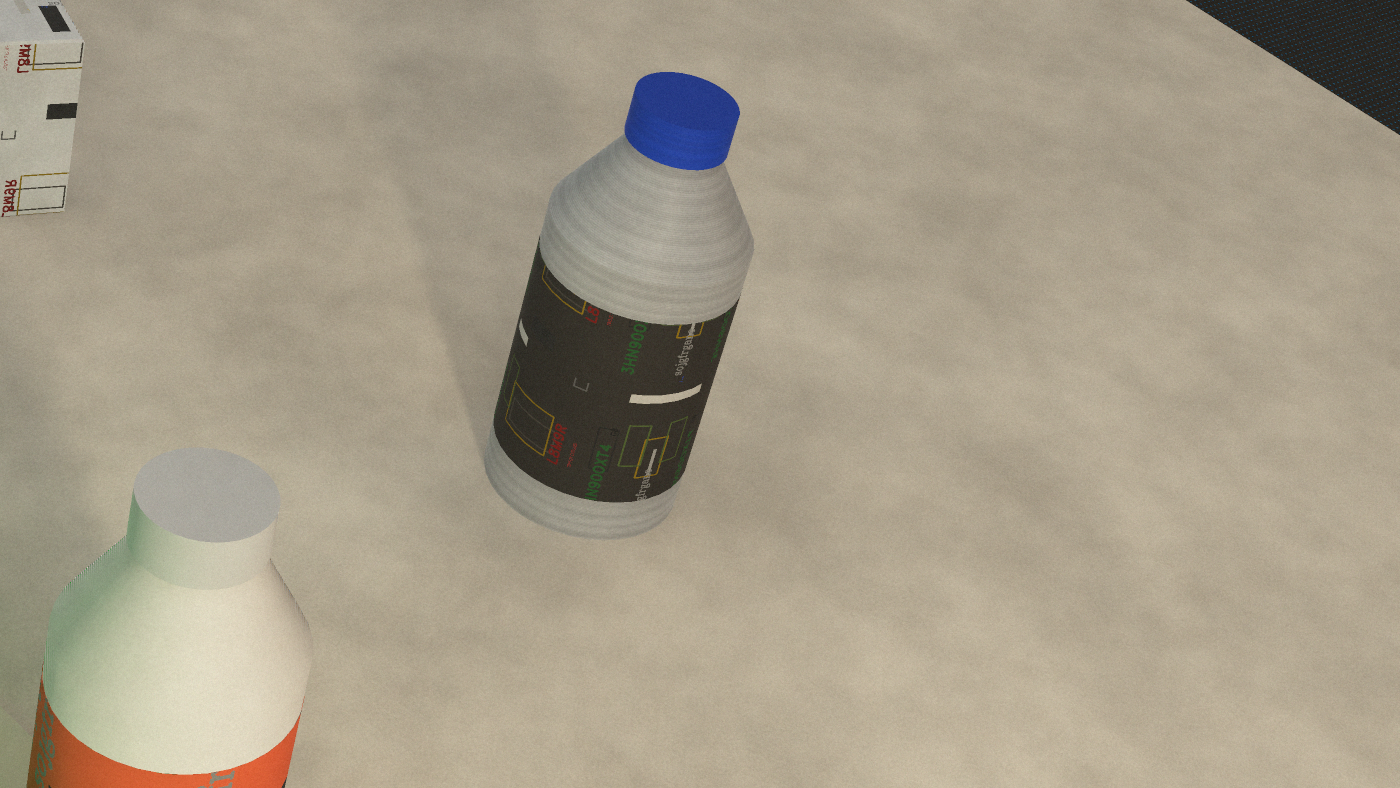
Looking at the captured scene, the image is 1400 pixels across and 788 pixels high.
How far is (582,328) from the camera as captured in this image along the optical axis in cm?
71.2

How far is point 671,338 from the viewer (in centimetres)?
71.2

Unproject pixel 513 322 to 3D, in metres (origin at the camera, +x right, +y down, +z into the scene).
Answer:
(-0.062, -0.024, 0.832)

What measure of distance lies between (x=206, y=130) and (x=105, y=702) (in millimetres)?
392

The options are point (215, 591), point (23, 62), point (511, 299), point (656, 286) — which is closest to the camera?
point (215, 591)

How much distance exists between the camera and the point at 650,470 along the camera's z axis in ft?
2.440

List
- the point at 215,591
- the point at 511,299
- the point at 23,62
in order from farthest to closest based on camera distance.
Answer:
the point at 511,299, the point at 23,62, the point at 215,591

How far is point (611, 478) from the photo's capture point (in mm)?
740

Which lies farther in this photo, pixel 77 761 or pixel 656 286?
pixel 656 286

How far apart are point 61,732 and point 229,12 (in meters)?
0.466

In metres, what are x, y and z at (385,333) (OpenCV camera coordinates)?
(-0.101, -0.019, 0.810)

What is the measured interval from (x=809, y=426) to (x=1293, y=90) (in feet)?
1.313

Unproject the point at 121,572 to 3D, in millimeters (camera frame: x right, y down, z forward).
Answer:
(-120, 37, 523)

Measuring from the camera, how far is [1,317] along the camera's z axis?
0.768 m

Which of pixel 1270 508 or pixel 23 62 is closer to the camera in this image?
pixel 23 62

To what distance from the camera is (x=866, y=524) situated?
0.793m

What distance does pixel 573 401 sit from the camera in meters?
0.726

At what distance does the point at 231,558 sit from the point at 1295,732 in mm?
379

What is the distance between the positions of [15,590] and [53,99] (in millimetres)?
184

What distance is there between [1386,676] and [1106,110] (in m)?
0.339

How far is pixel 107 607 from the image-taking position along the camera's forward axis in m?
0.523

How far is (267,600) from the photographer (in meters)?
0.531

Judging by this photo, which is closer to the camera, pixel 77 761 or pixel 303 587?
pixel 77 761
